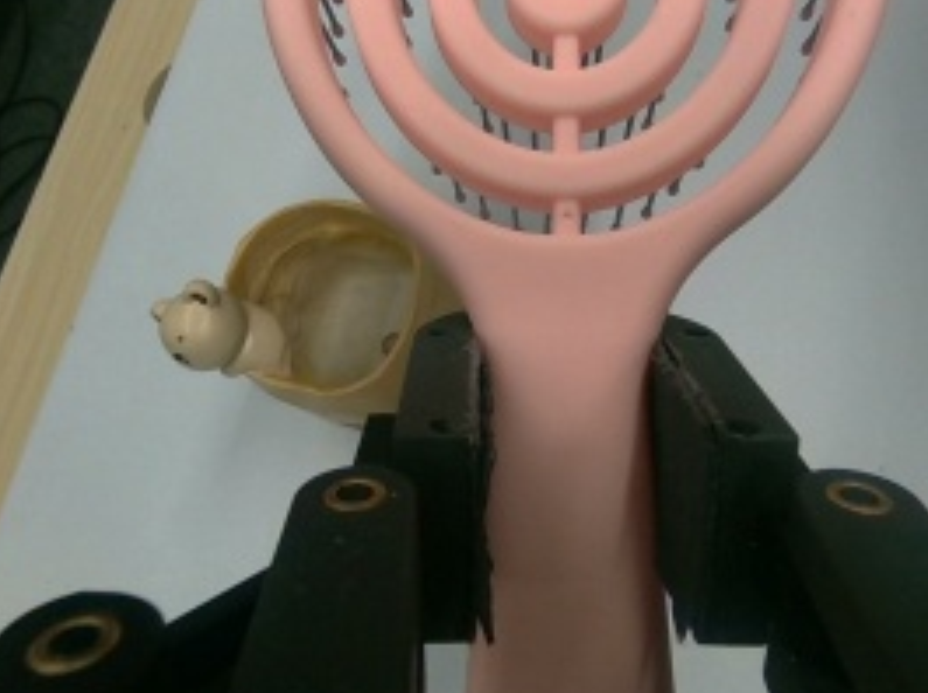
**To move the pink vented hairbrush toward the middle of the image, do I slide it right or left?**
left

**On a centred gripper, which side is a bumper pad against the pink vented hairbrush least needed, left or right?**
left

